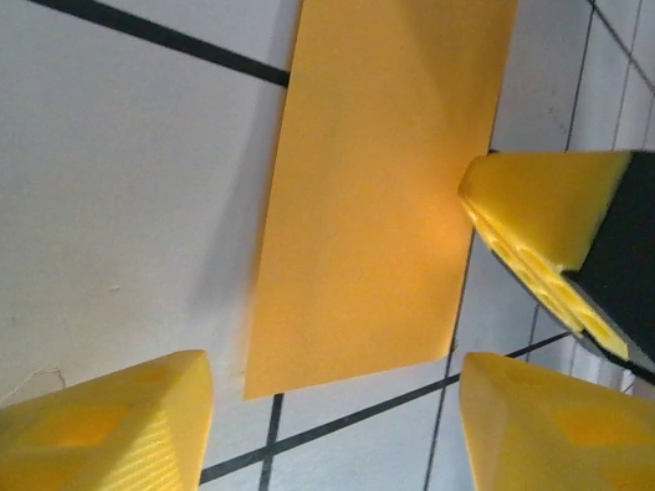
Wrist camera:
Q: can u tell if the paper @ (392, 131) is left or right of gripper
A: right
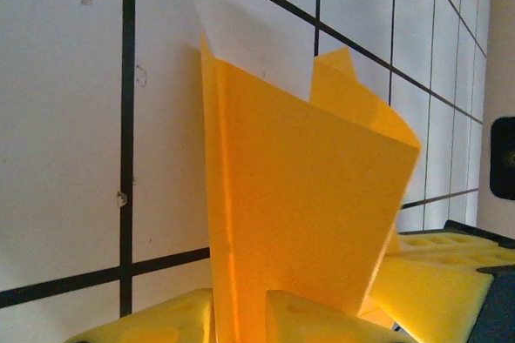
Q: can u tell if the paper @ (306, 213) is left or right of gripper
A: right
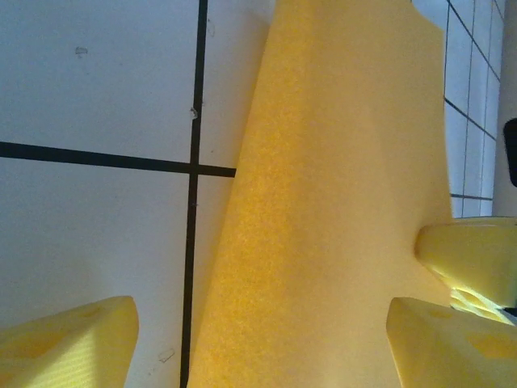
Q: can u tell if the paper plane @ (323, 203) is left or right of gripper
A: right
